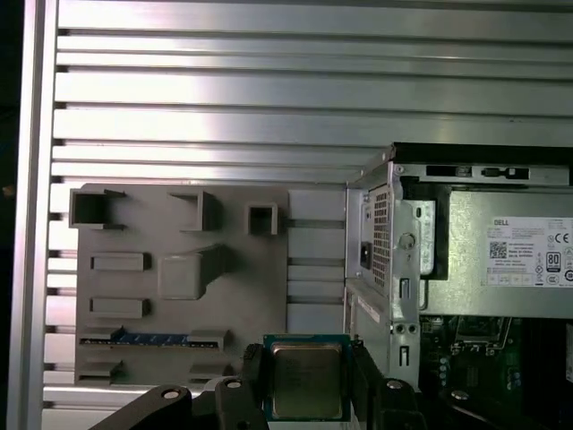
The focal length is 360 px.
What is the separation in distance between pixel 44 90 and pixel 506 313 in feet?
1.544

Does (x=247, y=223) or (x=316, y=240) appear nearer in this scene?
(x=247, y=223)

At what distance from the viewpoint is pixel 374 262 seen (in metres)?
0.300

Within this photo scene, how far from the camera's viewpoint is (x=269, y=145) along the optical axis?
14.77 inches

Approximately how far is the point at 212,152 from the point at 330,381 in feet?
0.937

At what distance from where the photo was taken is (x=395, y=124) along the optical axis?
37.5 cm

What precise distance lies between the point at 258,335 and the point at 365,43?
0.329 meters

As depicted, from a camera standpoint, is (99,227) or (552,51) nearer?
(99,227)

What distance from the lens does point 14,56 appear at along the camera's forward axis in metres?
1.233

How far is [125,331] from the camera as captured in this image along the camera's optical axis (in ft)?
1.196

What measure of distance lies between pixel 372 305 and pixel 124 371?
27.5cm

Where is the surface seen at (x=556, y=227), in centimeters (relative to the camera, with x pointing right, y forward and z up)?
(16.5, 21.4, -0.5)

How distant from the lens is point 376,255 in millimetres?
293

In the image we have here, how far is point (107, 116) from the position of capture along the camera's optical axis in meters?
0.376

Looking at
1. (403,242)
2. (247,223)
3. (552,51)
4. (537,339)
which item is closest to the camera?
(403,242)

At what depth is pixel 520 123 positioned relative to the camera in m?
0.375

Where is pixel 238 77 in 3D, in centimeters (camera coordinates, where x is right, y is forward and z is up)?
(-5.1, 37.6, 15.1)

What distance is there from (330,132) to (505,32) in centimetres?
21.8

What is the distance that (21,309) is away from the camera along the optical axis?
0.372 metres

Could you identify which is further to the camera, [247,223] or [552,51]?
[552,51]

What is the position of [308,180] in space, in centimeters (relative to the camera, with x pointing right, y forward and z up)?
(2.3, 37.4, 4.1)

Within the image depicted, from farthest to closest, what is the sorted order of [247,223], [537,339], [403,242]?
[537,339], [247,223], [403,242]

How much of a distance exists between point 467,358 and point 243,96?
35.3 cm
